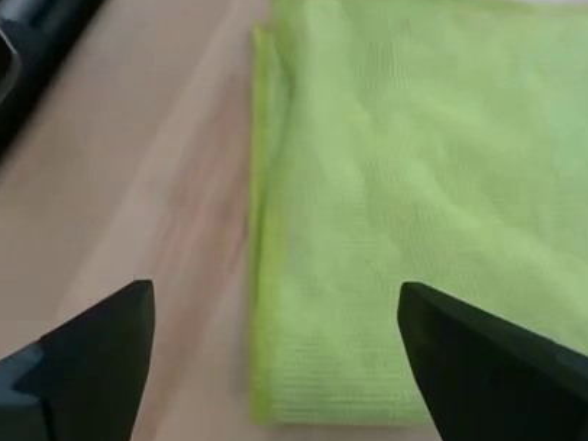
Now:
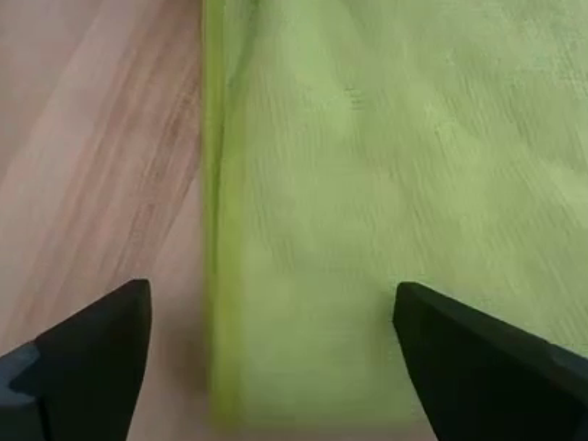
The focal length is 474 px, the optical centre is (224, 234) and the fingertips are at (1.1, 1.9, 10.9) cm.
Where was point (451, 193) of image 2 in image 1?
[439, 249]
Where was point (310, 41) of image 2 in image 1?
[333, 132]
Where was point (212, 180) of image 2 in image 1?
[256, 233]
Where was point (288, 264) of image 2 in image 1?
[313, 300]
